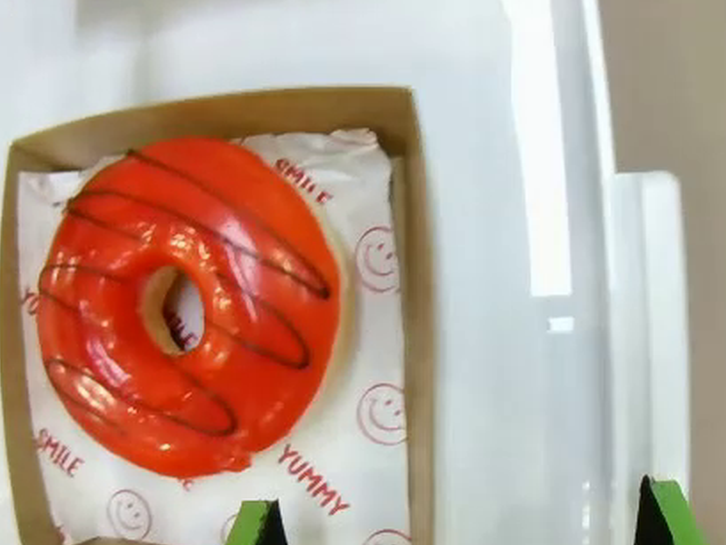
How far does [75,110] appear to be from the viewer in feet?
0.701

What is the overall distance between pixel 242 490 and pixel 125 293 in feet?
0.233

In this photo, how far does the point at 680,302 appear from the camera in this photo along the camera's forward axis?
0.463 feet

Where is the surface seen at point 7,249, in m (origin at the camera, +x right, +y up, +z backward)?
(-0.112, 0.009, -0.182)

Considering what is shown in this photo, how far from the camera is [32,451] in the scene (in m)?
0.185

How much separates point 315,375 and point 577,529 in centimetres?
8.7

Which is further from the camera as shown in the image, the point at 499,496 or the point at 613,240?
the point at 499,496

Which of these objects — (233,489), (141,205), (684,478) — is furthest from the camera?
(233,489)

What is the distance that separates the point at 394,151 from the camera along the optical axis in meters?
0.172

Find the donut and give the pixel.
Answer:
(187, 306)

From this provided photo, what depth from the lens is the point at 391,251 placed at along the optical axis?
176 millimetres

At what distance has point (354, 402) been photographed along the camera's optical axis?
0.180m

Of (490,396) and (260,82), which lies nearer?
(490,396)

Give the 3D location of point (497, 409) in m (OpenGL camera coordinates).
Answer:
(0.037, -0.038, -0.173)

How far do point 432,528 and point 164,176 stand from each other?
0.120 meters

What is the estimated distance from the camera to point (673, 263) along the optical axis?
14.2 centimetres

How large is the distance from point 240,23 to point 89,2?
69 millimetres

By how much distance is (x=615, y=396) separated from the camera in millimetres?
147
